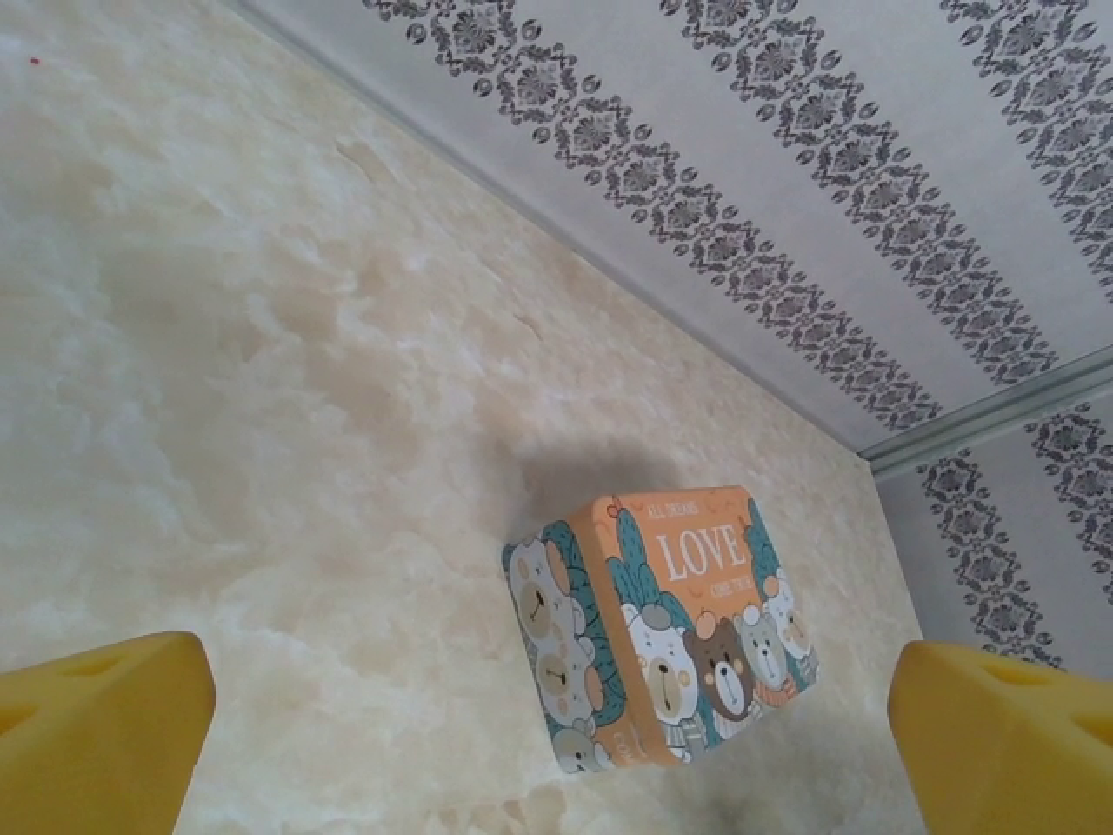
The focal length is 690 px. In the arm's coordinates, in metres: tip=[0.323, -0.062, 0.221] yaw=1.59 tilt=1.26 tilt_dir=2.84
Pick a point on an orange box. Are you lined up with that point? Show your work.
Orange box: pixel (654, 601)
Spot straight below the gripper: (87, 828)
Gap right in the image ≈ 0.194 m
Gap up in the image ≈ 0.111 m
Image right, in the arm's axes = (cos(yaw), sin(yaw)) = (cos(1.59), sin(1.59)) = (-0.019, 1.000)
Image up, in the arm's axes = (-sin(yaw), cos(yaw)) = (-1.000, -0.019)
Move = gap right × image right + gap up × image up = 0.194 × (-0.019, 1.000) + 0.111 × (-1.000, -0.019) = (-0.115, 0.192) m
Target = tip + move = (0.323, -0.062) + (-0.115, 0.192) = (0.208, 0.130) m
Length of the move = √((-0.115)² + 0.192²) = 0.224 m
Lined up (within 0.02 m)? 0.224 ≥ 0.02, so no
